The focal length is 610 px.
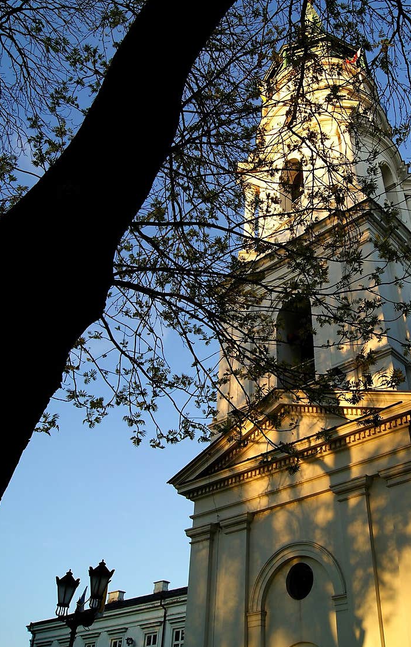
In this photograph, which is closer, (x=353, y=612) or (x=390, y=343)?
(x=353, y=612)

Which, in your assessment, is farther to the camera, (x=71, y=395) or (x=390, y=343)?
(x=390, y=343)

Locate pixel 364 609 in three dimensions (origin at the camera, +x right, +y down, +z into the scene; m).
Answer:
(3.07, 5.52, 11.85)

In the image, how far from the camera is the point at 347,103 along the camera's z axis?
21.9 metres

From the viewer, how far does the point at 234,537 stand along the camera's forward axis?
15374 mm

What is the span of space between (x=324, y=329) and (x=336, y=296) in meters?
2.45

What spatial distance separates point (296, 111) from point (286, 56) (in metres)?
0.69

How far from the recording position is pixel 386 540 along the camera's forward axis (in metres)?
12.2

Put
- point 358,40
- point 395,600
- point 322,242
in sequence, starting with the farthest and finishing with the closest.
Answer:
point 395,600
point 322,242
point 358,40

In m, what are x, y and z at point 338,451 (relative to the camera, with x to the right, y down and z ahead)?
(3.00, 2.89, 13.81)

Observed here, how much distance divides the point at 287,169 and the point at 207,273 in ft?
5.35

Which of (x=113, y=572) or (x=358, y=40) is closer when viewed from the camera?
(x=358, y=40)

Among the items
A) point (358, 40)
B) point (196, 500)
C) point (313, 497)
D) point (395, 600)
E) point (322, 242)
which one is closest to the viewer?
point (358, 40)

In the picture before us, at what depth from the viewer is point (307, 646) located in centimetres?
1283

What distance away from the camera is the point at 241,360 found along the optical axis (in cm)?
816

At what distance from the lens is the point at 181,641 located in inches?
1069

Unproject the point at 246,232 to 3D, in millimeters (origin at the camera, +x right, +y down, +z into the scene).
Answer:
(641, -1430, 9514)

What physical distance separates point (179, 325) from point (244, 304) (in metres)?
0.98

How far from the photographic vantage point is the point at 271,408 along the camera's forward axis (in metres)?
16.0

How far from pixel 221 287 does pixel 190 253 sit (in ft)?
2.22

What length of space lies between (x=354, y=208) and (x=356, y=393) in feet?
8.82

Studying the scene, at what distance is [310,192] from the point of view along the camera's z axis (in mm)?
10150

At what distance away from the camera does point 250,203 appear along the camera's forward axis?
8468mm
